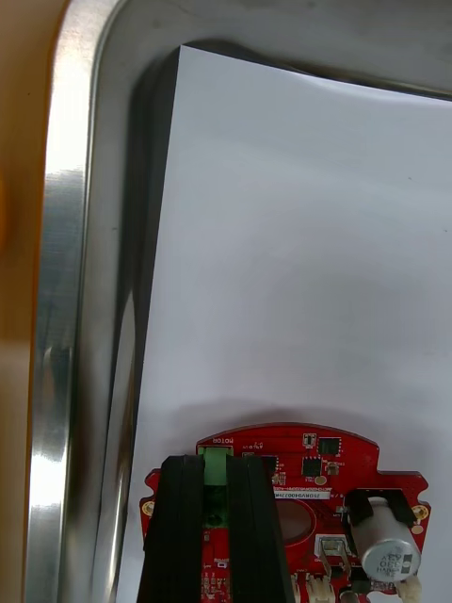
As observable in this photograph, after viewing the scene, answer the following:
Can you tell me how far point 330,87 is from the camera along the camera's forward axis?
0.344 ft

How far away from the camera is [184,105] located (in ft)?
0.342

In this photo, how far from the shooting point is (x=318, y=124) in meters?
0.107

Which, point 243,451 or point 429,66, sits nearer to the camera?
point 429,66

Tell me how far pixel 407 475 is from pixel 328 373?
0.152 ft

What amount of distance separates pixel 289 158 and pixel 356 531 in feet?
0.378

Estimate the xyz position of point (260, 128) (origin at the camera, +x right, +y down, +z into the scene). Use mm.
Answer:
(13, -48, 107)

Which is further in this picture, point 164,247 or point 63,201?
point 164,247

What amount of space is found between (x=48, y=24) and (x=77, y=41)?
0.124ft

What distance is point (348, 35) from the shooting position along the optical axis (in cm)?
8.9

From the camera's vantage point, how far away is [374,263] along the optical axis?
0.116 m

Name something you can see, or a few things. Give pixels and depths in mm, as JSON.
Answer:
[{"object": "round red circuit board", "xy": [319, 471], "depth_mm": 118}, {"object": "metal tray", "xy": [58, 310], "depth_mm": 91}]

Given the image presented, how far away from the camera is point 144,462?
0.131 meters

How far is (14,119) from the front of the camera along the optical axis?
0.109 m

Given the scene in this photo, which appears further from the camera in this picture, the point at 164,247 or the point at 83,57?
the point at 164,247

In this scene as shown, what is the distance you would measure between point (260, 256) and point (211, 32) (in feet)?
0.202

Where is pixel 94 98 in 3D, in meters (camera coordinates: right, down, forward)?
(-0.027, -0.043, 0.082)

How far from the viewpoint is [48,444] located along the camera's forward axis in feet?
0.322
